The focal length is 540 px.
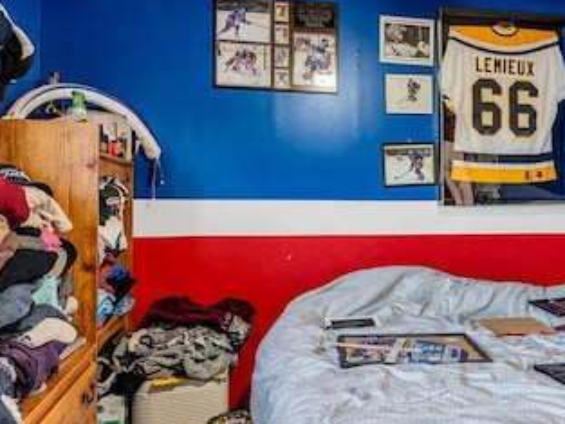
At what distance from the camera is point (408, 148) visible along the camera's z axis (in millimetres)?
2856

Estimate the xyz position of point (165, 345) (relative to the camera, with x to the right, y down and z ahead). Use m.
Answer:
(-0.48, 0.57, 2.43)

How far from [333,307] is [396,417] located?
107 cm

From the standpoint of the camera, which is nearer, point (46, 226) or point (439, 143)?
point (46, 226)

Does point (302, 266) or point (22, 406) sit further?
point (302, 266)

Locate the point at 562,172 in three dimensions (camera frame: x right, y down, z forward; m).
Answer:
(1.65, -0.23, 2.93)

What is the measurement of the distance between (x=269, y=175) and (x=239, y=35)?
0.73 m

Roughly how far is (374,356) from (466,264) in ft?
4.10

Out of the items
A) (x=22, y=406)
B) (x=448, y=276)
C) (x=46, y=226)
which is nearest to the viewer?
(x=22, y=406)

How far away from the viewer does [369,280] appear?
2.59 meters

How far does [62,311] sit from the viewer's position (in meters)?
1.61

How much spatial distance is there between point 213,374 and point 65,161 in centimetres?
109

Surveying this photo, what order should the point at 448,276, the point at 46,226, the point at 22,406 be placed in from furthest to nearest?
1. the point at 448,276
2. the point at 46,226
3. the point at 22,406

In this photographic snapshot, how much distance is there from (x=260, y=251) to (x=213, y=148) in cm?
57

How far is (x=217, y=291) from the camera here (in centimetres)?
280

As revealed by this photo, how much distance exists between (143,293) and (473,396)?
1.75 metres

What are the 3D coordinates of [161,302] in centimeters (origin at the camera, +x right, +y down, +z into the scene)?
(-56, 43, 272)

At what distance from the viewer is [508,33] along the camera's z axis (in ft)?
9.43

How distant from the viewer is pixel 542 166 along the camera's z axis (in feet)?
9.57

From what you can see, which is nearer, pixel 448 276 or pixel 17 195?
pixel 17 195

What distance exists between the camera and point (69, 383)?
1569mm

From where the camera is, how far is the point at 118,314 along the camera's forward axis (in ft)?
7.72

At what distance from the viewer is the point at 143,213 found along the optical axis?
2.75 meters
